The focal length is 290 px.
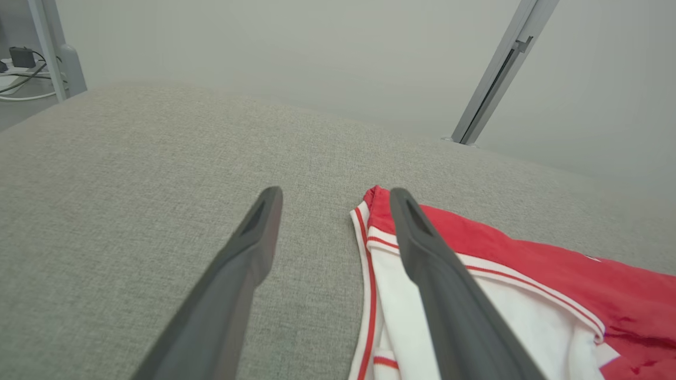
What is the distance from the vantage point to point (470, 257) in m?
0.210

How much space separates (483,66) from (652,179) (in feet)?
1.953

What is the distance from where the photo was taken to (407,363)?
0.151 metres

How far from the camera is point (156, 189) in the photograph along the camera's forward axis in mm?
224

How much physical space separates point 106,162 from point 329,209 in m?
0.190

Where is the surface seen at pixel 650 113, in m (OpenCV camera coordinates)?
(0.741, -0.178, 0.616)

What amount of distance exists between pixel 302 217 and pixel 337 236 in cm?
3.1

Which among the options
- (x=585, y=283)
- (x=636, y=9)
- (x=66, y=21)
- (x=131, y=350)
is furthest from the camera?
(x=66, y=21)

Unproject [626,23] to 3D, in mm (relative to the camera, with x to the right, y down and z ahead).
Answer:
(583, -335, 516)

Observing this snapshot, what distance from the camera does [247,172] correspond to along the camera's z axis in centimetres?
25.9

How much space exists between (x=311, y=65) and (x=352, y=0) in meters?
0.159

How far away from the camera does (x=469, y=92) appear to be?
647mm

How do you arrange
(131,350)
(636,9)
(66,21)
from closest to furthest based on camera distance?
(131,350) → (636,9) → (66,21)

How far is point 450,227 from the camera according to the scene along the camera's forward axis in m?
0.233

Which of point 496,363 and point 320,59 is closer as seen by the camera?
point 496,363

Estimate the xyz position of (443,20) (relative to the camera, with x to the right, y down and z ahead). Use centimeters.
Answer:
(21.8, -34.8, 56.1)

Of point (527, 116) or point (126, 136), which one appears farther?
point (527, 116)

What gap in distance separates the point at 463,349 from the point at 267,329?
12.9 centimetres

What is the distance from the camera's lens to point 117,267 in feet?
0.563

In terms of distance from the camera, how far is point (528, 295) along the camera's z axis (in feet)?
0.642

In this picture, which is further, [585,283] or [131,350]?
[585,283]

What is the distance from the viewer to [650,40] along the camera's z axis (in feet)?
1.730

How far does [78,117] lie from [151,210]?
17.9cm
